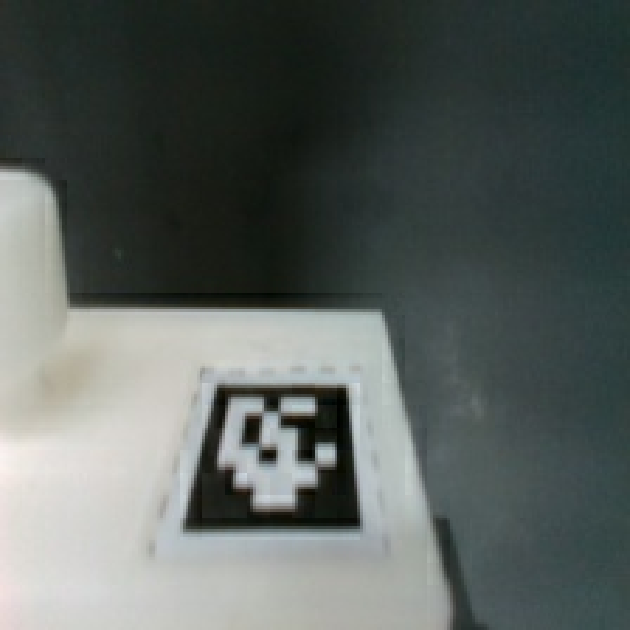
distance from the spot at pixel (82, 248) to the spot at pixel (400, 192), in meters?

0.090 m.

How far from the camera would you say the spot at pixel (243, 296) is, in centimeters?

13.1 cm.

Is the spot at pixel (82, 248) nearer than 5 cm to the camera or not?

Nope.

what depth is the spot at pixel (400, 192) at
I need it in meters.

0.123 m.

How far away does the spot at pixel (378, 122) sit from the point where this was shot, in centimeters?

11.8 cm.

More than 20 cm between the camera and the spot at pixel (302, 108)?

Nope.

